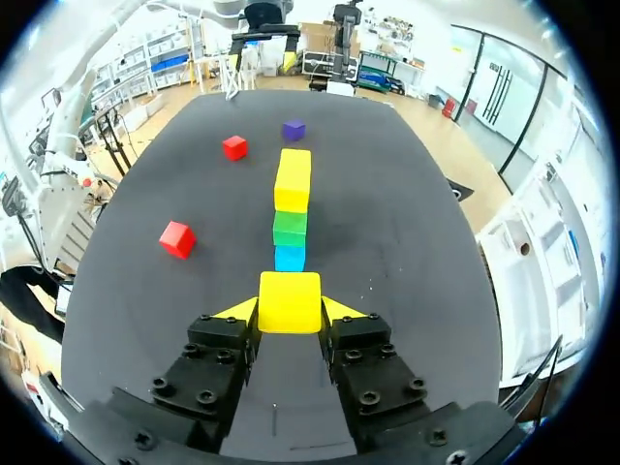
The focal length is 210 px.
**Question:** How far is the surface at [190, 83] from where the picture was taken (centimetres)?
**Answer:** 304

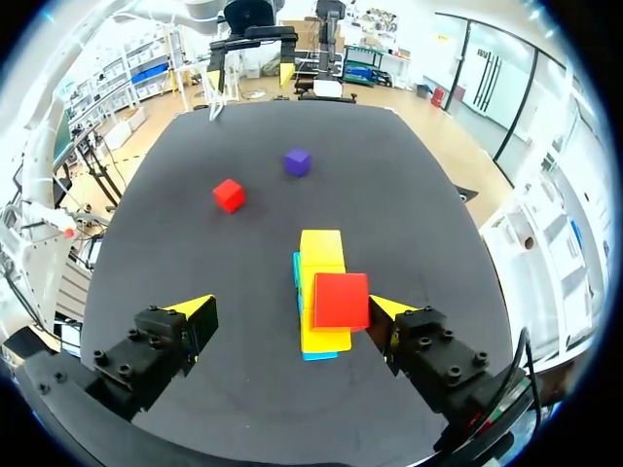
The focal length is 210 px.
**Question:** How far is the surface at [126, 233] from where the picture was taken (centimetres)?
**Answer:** 25

